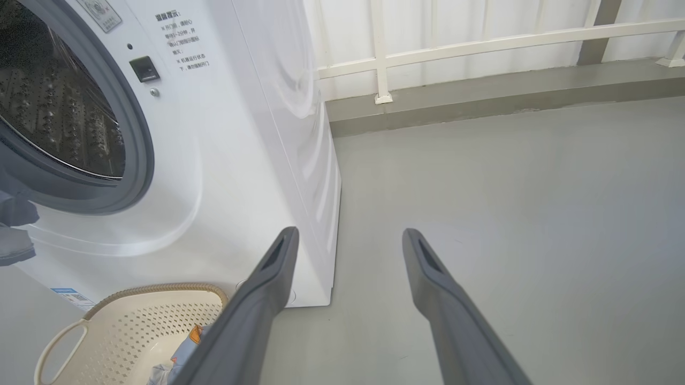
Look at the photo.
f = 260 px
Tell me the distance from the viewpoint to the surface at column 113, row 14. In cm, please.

22.0 centimetres.

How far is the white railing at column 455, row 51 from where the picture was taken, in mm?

The depth is 931 millimetres.

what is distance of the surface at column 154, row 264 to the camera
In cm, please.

42.8 centimetres, roughly.

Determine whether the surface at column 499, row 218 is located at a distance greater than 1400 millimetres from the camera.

no

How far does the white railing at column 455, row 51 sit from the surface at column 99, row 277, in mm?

Best guess: 1166 millimetres.

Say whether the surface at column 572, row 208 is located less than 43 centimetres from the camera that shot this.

no

